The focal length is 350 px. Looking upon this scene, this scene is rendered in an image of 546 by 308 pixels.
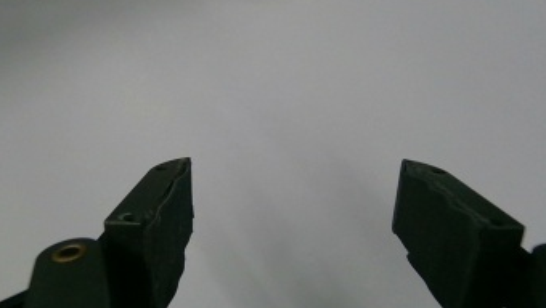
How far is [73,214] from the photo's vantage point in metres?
0.203

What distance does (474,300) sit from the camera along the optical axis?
0.075 m

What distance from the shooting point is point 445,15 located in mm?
301

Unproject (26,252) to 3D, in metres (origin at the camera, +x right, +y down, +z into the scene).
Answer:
(-0.139, 0.056, 0.190)

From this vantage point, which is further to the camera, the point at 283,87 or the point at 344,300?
the point at 283,87

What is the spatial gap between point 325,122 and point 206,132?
0.265 ft

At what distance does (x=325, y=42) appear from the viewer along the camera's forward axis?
11.23 inches

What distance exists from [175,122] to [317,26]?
14.7 centimetres

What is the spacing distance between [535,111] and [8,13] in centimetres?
44.4

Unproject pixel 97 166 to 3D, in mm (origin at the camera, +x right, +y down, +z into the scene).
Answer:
(-115, 8, 222)

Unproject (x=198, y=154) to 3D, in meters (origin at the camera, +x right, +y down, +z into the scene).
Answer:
(-0.049, 0.001, 0.226)

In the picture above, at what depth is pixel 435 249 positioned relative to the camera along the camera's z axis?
0.084 m

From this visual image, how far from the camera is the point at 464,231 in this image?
74 mm

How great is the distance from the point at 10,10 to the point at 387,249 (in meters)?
0.385

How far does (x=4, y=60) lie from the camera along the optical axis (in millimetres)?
280

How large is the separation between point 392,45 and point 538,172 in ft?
0.442

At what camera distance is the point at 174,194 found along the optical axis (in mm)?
83

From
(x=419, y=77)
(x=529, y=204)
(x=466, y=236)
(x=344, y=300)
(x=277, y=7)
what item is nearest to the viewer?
(x=466, y=236)

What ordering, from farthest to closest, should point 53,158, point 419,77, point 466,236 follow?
point 419,77 > point 53,158 > point 466,236

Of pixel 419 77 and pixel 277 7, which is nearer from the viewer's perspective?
pixel 419 77

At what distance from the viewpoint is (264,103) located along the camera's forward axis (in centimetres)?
25.0

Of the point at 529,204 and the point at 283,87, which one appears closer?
the point at 529,204

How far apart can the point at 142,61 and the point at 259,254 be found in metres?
0.184
